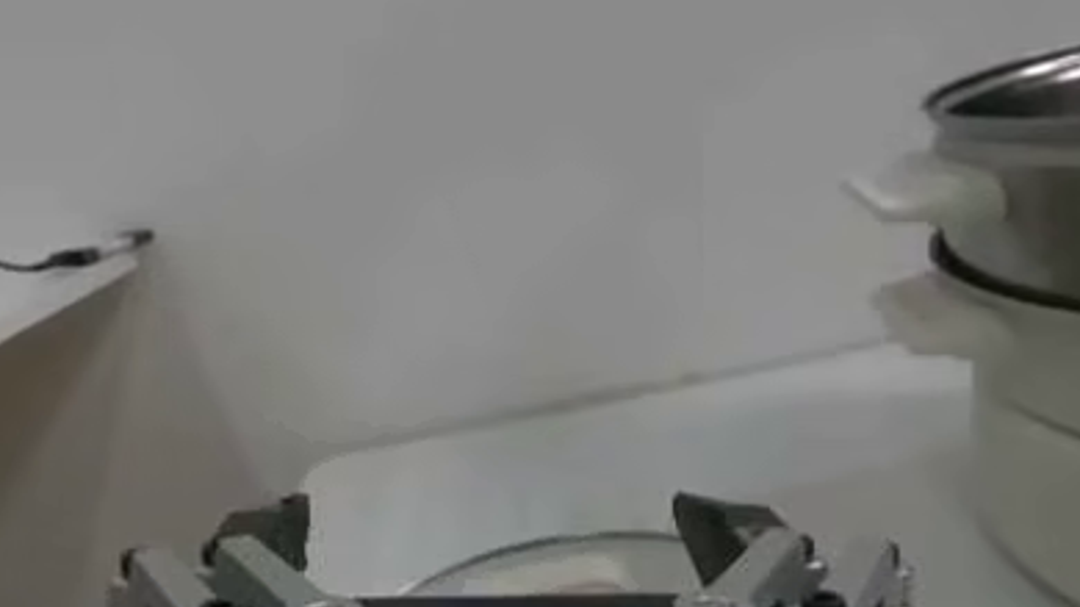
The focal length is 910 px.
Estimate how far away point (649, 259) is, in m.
0.723
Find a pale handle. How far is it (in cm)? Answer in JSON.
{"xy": [931, 189], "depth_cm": 37.7}
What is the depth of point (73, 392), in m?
0.786
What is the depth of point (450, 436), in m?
0.740
